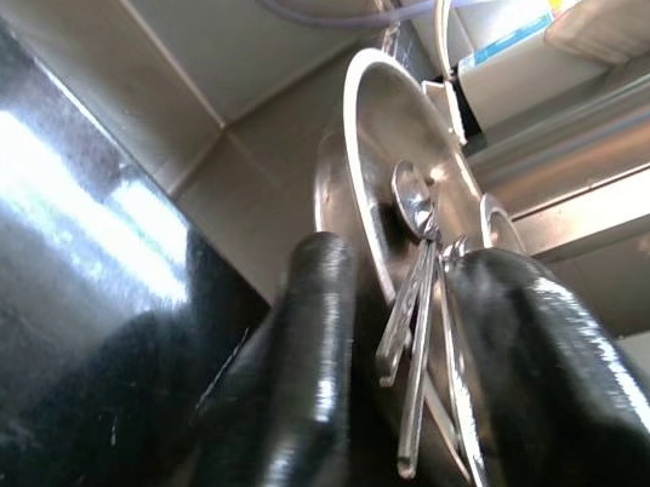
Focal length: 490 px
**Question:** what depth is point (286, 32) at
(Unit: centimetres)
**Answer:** 48

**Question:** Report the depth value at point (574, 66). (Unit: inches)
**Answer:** 15

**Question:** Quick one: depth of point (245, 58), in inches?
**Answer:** 20

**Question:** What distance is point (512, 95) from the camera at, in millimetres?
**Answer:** 411

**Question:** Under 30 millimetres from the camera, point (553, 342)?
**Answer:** No.

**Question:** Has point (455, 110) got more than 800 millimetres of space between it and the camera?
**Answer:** No.

